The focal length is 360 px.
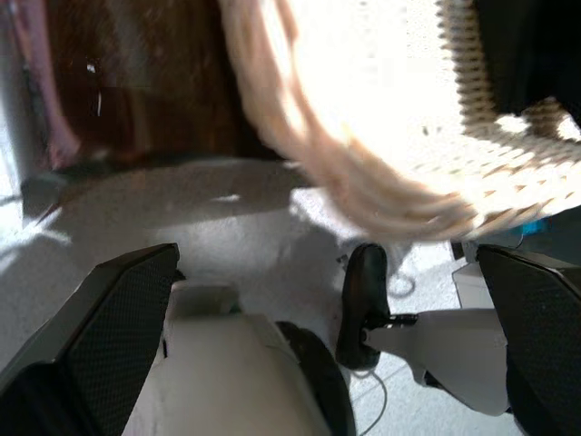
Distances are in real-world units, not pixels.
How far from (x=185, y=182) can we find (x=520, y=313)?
0.430 meters

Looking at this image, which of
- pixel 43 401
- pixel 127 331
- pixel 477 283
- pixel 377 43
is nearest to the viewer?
pixel 43 401

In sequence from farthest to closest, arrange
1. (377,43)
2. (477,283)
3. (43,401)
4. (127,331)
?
(477,283) > (377,43) > (127,331) > (43,401)

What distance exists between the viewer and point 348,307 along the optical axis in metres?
0.517

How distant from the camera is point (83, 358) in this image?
64 mm

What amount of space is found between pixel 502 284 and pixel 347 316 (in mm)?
438

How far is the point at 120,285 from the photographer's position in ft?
0.256

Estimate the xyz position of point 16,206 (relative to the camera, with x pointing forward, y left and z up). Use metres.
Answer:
(0.384, 0.299, 0.015)

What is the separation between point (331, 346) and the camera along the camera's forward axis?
53.4 centimetres

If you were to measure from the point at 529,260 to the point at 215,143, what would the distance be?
0.298 ft

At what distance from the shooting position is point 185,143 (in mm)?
96

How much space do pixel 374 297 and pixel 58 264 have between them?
0.405 metres

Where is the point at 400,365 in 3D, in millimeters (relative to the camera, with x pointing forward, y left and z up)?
(592, -187, -243)

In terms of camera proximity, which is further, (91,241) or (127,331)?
(91,241)

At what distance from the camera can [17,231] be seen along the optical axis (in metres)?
0.382

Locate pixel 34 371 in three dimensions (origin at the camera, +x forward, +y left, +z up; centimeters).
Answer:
(5.6, 4.1, -2.4)

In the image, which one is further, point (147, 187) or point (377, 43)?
point (147, 187)

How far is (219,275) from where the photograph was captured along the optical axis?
469 mm

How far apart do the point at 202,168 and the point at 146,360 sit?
40.8cm

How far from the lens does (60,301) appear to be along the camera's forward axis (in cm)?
39.5

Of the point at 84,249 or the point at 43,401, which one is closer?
the point at 43,401

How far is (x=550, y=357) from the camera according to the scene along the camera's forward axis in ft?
0.255

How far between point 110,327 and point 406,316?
0.457 meters
